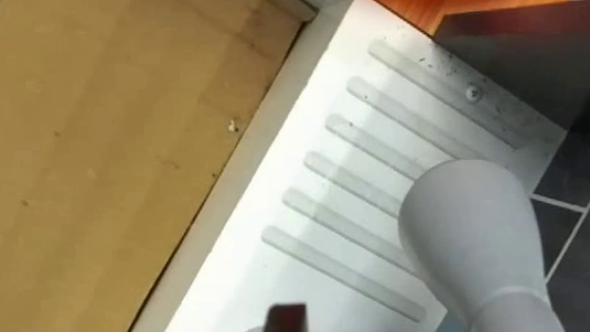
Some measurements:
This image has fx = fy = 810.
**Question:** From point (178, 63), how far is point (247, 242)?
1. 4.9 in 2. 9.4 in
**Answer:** 1.

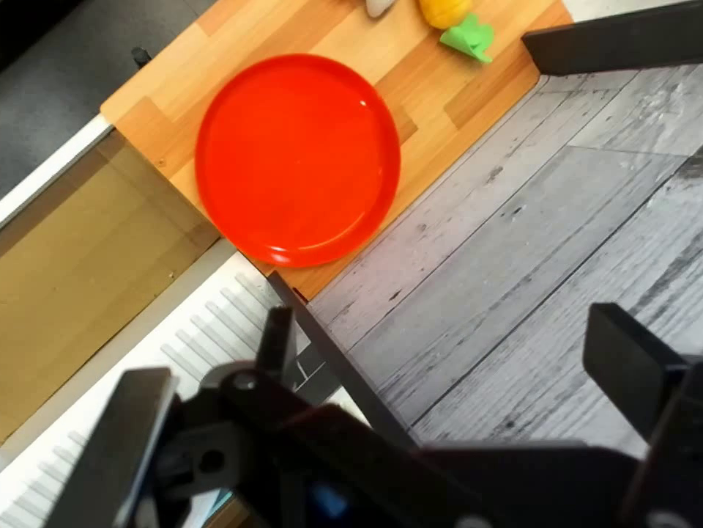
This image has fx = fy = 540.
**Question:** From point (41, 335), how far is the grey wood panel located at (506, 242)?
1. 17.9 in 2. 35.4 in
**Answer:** 1.

